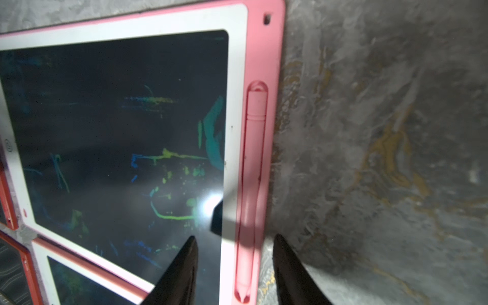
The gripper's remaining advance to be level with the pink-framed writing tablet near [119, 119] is 4.7 cm.
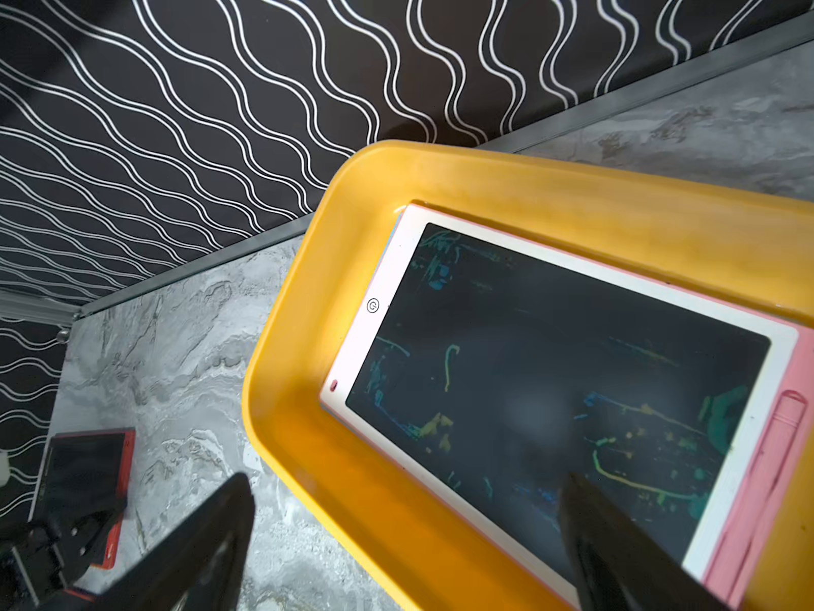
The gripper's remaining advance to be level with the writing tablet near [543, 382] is 12.3 cm.
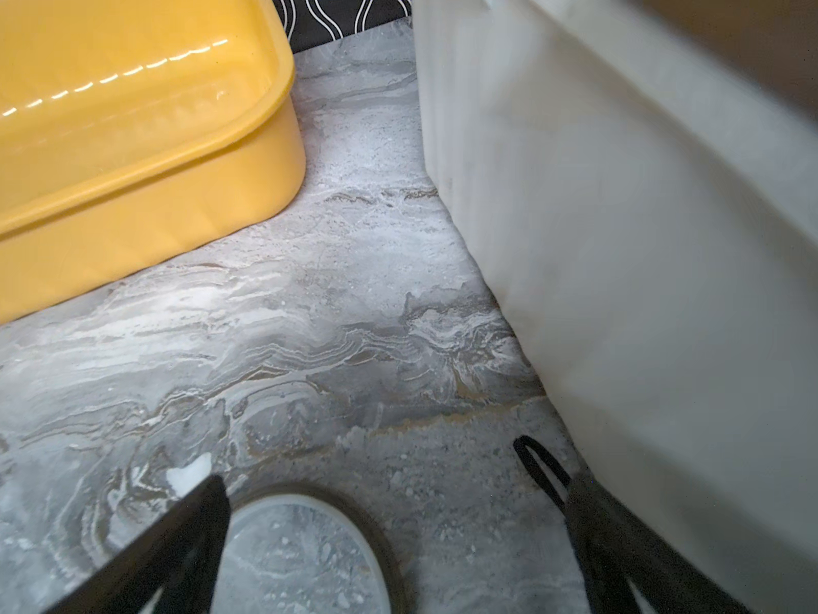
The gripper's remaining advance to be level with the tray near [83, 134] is 23.5 cm.
